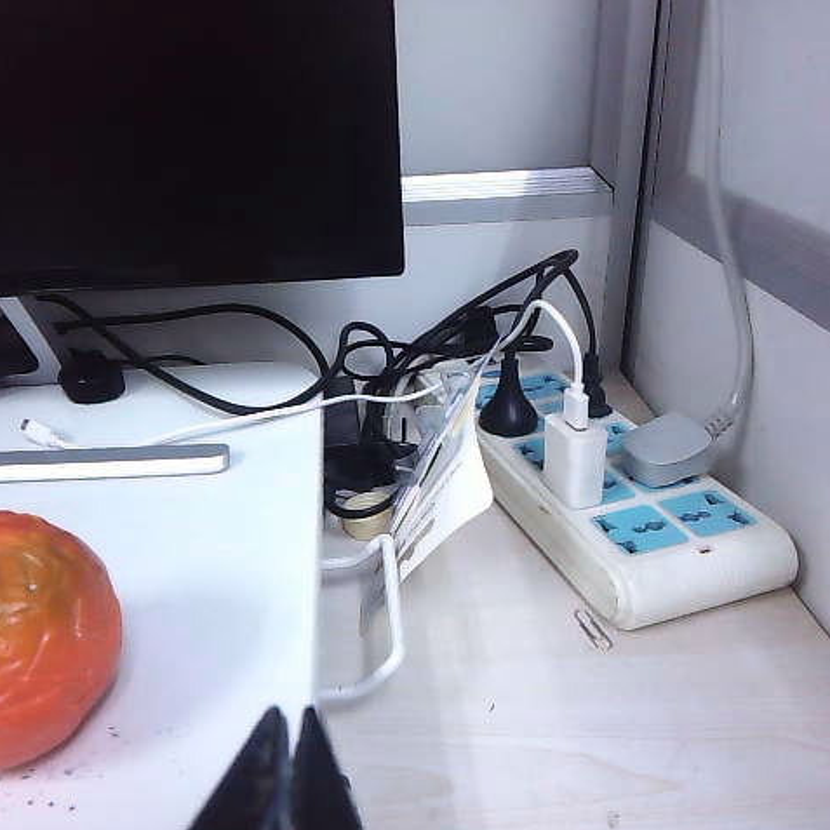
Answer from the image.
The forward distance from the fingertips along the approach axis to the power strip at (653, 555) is 22.1 centimeters.
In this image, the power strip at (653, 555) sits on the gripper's right.
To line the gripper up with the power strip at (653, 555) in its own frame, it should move 13.8 centimeters to the right and 16.7 centimeters down.
